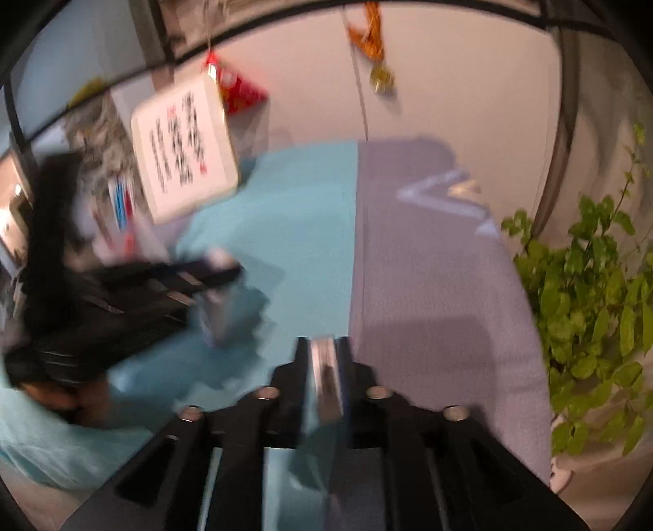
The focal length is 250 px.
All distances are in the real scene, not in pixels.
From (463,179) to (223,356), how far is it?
13.39 inches

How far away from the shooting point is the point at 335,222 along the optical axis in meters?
0.265

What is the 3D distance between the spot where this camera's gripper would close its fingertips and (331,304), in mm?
71

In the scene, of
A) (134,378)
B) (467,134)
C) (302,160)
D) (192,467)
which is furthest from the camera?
(467,134)

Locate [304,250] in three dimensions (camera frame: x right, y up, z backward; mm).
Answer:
(-20, 28, -245)

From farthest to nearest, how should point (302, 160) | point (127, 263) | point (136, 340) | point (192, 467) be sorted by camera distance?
point (302, 160) > point (127, 263) > point (136, 340) > point (192, 467)

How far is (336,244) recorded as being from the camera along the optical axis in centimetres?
24.3

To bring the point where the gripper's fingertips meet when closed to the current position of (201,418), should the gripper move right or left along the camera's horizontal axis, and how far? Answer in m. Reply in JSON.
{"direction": "left", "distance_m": 0.039}

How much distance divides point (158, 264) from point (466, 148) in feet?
2.239

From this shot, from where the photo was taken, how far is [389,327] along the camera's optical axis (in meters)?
0.174

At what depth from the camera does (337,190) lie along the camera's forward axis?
1.010 ft

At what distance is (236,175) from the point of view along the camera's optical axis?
1.182ft

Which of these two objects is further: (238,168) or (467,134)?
(467,134)

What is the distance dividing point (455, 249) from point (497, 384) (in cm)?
12.7

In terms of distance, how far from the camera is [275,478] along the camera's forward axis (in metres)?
0.117

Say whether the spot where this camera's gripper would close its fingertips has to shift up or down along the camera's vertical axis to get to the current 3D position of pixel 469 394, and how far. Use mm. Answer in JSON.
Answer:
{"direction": "down", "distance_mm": 36}

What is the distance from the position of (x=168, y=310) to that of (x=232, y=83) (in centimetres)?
59.1

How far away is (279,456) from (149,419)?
0.123 m

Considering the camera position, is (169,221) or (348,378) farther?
(169,221)

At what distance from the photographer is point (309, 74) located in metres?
0.454

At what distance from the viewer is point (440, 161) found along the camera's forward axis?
1.041ft

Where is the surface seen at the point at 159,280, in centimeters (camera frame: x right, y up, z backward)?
(-11.7, -0.1, -15.1)

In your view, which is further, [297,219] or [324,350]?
[297,219]

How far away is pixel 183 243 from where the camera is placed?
0.311 metres

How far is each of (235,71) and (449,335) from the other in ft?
2.348

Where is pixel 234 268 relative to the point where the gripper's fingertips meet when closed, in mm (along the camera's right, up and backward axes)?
(-65, 44, -41)

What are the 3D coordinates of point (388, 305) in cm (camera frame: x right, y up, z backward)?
(4.9, -2.0, -18.6)
